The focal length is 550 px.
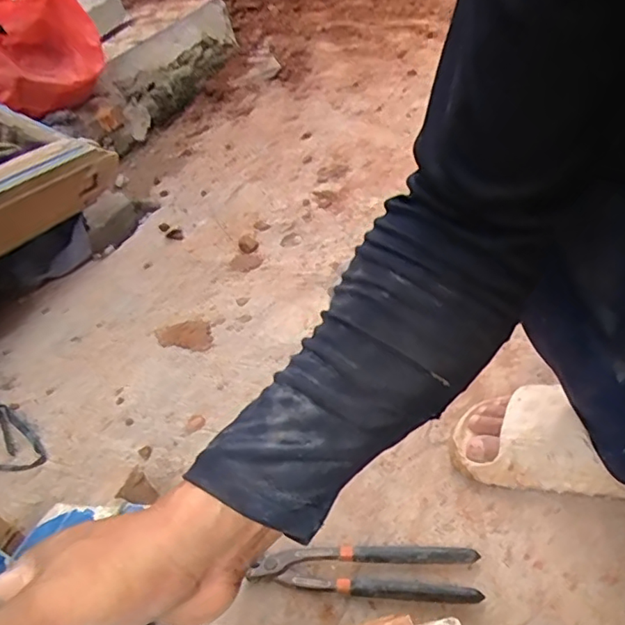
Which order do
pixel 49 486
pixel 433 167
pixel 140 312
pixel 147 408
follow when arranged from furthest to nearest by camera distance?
1. pixel 140 312
2. pixel 147 408
3. pixel 49 486
4. pixel 433 167

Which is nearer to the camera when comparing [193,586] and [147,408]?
[193,586]

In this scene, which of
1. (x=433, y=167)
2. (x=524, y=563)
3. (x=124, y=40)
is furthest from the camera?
(x=124, y=40)

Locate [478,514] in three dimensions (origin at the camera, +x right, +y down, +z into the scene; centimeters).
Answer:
(17.2, 21.0, 54.7)

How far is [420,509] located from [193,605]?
353 mm

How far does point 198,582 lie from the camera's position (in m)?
0.253

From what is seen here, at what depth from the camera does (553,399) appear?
1.879 feet

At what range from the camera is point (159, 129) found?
1600 mm

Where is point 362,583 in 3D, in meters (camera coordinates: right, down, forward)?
(0.047, 0.252, 0.488)

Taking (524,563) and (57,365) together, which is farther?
(57,365)

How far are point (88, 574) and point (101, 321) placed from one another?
72.5 centimetres

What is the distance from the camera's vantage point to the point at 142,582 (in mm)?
237

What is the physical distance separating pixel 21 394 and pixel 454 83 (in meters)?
0.738

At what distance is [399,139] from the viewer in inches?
53.00

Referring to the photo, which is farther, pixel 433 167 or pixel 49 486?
pixel 49 486

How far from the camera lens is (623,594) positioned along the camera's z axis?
45.8 cm

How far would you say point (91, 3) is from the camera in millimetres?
1714

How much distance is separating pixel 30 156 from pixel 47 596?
34.12 inches

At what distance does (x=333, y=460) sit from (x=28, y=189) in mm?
796

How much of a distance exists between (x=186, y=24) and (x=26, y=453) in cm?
170.1

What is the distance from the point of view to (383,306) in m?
0.298

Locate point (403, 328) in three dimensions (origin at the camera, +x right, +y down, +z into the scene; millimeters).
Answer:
(49, 9, 297)

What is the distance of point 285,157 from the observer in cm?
138.3
